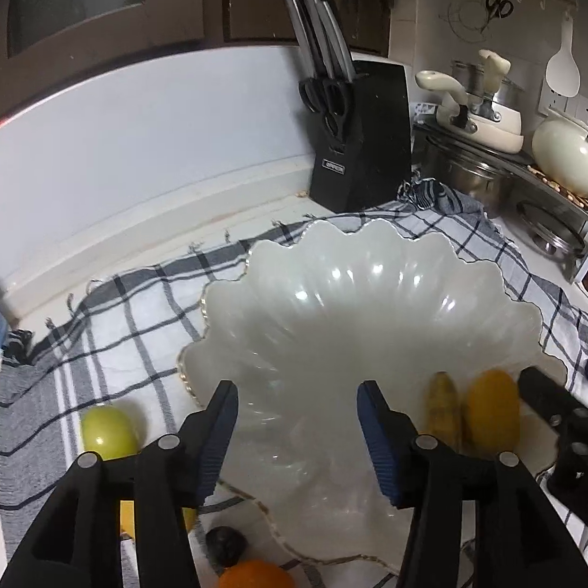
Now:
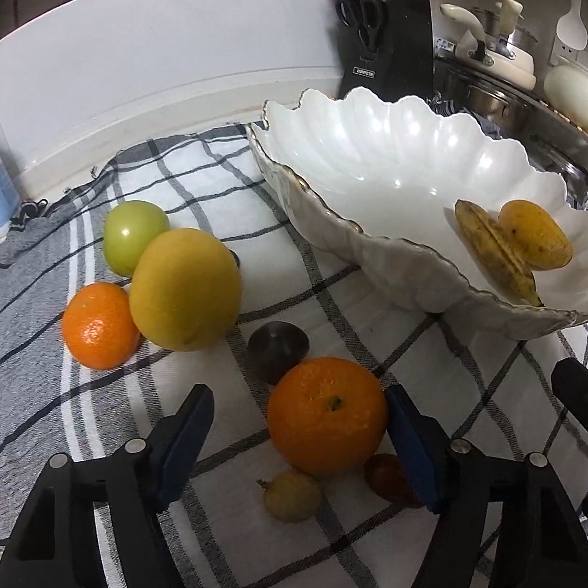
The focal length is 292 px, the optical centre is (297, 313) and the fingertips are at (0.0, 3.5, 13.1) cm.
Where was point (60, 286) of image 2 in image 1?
[57, 447]
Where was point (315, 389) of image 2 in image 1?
out of view
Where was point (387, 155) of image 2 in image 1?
[349, 305]
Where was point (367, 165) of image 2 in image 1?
[326, 321]
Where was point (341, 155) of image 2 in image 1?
[295, 320]
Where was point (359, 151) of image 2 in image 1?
[317, 307]
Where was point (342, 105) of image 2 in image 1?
[296, 255]
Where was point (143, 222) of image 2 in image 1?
[113, 431]
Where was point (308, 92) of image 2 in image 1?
[256, 251]
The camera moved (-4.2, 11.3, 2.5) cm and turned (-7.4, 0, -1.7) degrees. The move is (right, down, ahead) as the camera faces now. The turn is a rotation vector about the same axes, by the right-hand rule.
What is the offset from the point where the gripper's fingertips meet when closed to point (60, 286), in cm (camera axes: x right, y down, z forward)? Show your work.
In image 1: (57, 447)
Lens distortion: too large to triangulate
Estimated depth ≈ 16.5 cm
Right of the camera ≈ -17.8 cm
Down from the camera ≈ -2.0 cm
From the fingertips = (right, down, depth) − fingertips = (-17.8, -2.0, 16.5) − (0.0, 3.5, 13.1) = (-17.8, -5.5, 3.4) cm
Would the fingertips close on that exact spot? no
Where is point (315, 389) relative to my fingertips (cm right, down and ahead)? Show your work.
In image 1: out of view, so can't triangulate
Estimated depth ≈ 9.8 cm
Right of the camera = (x − centre x) × depth ÷ focal length = (315 − 297) × 9.8 ÷ 292 = 0.6 cm
Down from the camera = (y − centre y) × depth ÷ focal length = (389 − 313) × 9.8 ÷ 292 = 2.6 cm
From the fingertips = (right, down, depth) − fingertips = (0.6, 2.6, 9.8) − (0.0, 3.5, 13.1) = (0.6, -0.9, -3.3) cm
Would the fingertips close on that exact spot? maybe
